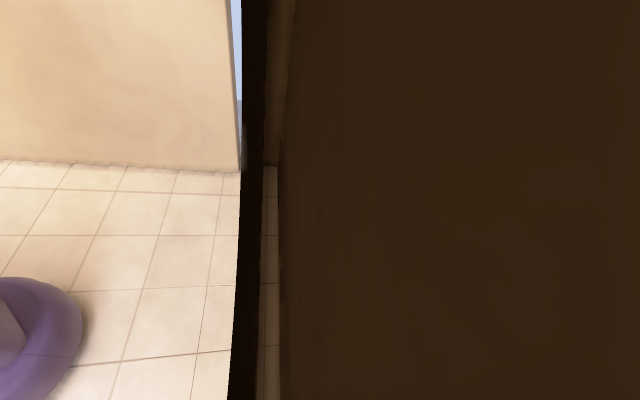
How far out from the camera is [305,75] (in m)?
0.750

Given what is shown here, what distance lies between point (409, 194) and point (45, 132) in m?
1.983

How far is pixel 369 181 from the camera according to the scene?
0.911 ft

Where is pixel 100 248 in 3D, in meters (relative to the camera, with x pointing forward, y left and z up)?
(1.289, 1.155, -0.255)

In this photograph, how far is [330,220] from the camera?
427 mm

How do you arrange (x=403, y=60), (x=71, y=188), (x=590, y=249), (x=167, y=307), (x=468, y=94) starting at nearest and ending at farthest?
(x=590, y=249) → (x=468, y=94) → (x=403, y=60) → (x=167, y=307) → (x=71, y=188)

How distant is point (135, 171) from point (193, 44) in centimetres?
97.2

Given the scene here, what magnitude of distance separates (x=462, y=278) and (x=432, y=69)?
14.6 centimetres

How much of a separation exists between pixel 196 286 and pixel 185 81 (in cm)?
103.7

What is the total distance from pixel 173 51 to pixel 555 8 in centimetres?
137.1

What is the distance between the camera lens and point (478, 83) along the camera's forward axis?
14.0 centimetres

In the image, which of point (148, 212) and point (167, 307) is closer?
point (167, 307)

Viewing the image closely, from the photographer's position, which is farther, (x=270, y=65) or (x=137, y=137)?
(x=137, y=137)

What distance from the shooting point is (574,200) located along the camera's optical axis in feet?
0.313

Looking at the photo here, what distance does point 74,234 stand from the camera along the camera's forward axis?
1.302 metres

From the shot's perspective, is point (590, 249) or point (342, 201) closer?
point (590, 249)

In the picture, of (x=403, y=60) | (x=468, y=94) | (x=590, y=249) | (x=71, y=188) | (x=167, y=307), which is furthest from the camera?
(x=71, y=188)

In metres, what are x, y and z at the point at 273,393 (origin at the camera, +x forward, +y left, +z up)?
(1.091, 0.207, -0.862)

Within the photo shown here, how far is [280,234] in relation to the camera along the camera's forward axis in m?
1.470

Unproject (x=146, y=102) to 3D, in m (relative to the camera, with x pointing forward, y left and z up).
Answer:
(1.268, 0.898, 0.505)

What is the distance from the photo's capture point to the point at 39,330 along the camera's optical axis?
35.53 inches

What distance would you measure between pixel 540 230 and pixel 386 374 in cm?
19.5

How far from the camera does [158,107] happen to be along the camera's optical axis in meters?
1.297
